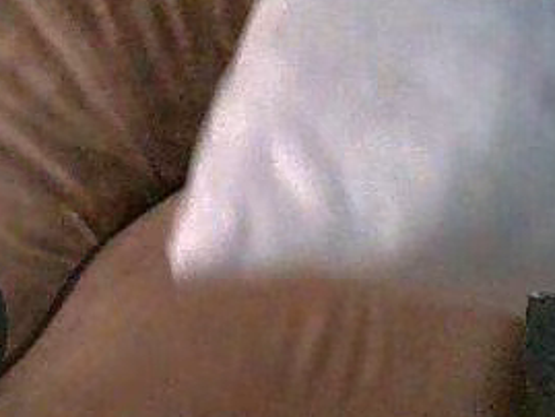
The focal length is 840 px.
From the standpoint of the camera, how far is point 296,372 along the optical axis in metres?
0.580

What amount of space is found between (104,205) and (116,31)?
0.510ft

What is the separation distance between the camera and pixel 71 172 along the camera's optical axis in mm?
710

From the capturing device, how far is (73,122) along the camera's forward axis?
27.55 inches

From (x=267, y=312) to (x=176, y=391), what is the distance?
90mm

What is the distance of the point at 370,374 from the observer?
1.864 feet

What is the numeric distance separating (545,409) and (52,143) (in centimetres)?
63.4

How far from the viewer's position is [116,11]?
68.5 cm

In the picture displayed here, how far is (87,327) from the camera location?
68.1 cm

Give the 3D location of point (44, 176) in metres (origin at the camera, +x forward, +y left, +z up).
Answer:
(0.693, 0.196, 0.027)

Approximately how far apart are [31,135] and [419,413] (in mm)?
374

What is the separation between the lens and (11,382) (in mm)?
663

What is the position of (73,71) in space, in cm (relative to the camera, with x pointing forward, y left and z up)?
(68.9, 17.0, 11.4)

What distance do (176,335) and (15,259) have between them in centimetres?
15.5

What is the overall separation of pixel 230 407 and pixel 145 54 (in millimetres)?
306

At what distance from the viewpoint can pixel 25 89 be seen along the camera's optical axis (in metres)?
0.670

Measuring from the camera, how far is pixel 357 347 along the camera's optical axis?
1.922 feet

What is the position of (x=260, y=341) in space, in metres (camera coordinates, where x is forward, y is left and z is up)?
(0.609, 0.012, -0.097)
